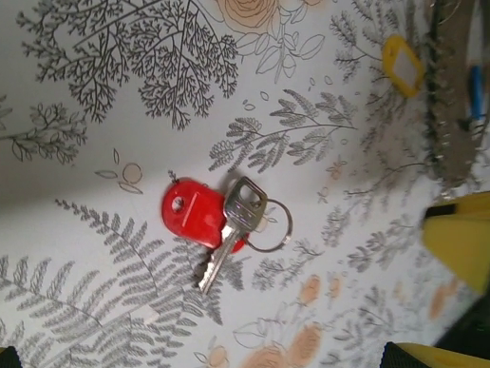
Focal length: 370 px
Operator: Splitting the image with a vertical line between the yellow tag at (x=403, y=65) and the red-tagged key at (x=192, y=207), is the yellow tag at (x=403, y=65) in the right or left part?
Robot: Right
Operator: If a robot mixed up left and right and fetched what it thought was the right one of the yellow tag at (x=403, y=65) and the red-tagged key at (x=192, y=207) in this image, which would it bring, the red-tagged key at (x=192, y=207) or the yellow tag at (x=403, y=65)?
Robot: The red-tagged key
